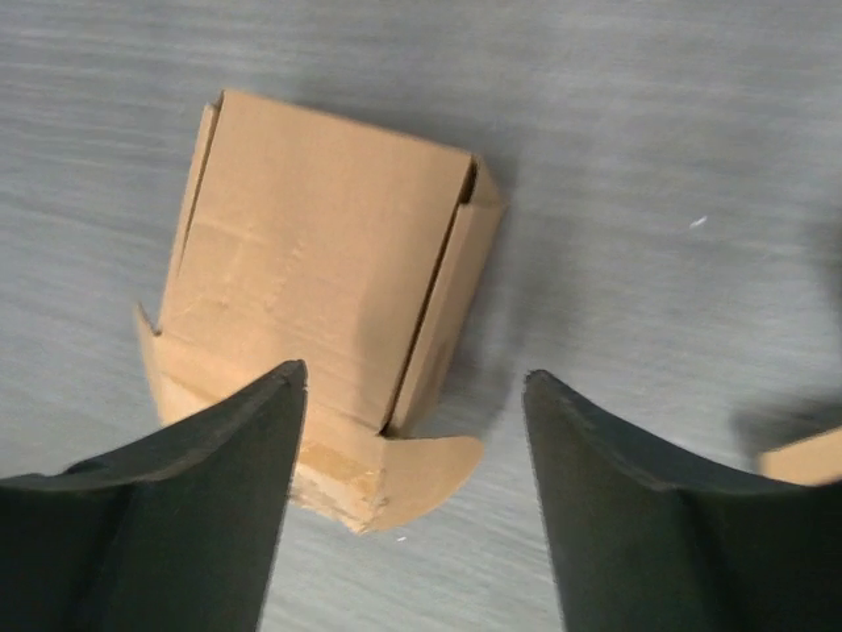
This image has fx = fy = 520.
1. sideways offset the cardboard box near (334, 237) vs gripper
29 millimetres left
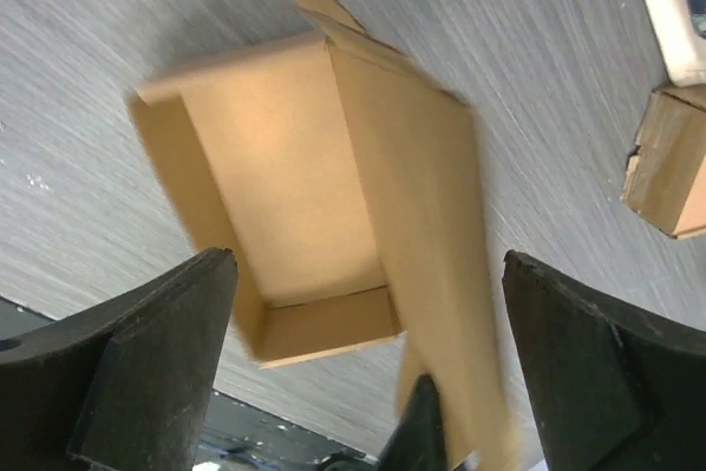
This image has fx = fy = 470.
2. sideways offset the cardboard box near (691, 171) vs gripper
245 millimetres right
